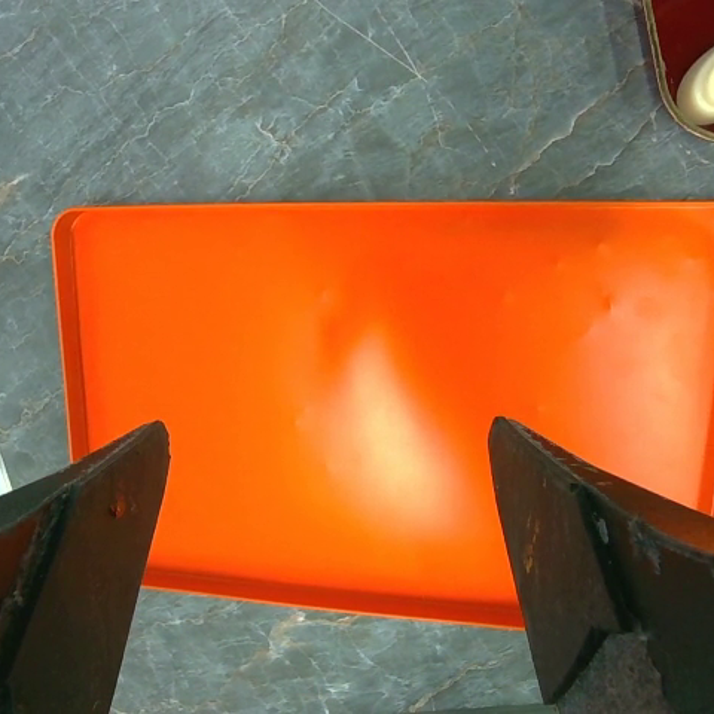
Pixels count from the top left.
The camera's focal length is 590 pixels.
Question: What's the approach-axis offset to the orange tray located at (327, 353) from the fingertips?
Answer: 0.104m

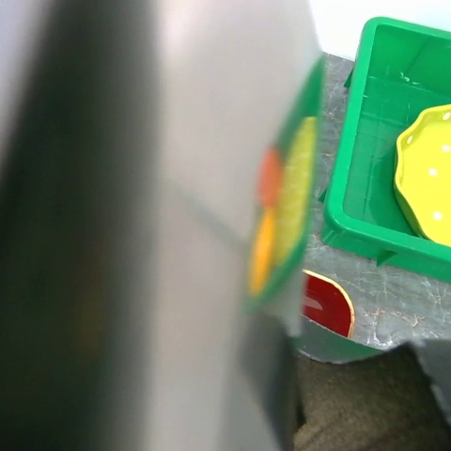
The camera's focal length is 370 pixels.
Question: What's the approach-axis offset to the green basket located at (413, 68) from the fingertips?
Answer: 0.296m

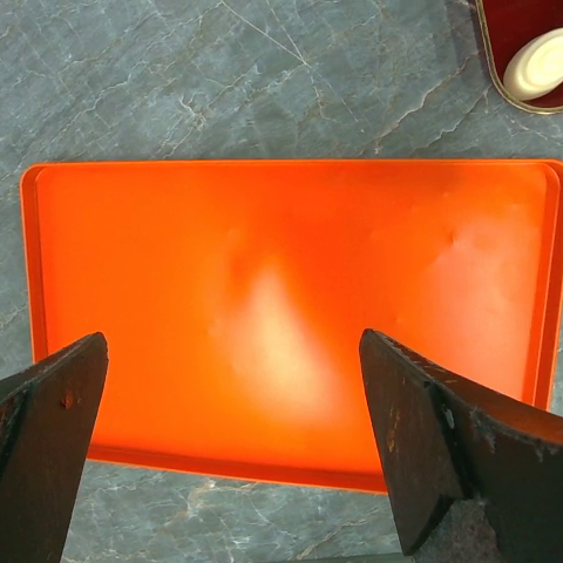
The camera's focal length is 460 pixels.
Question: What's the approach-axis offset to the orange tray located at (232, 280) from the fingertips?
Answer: 0.106m

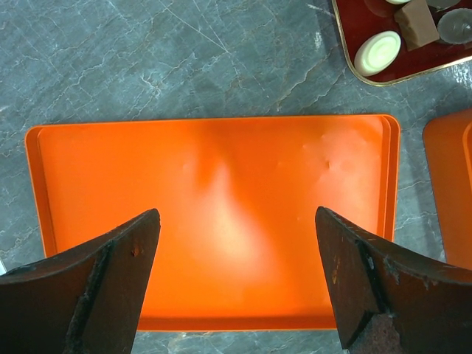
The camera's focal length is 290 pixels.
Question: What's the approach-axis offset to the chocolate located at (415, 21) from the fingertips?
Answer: 0.147m

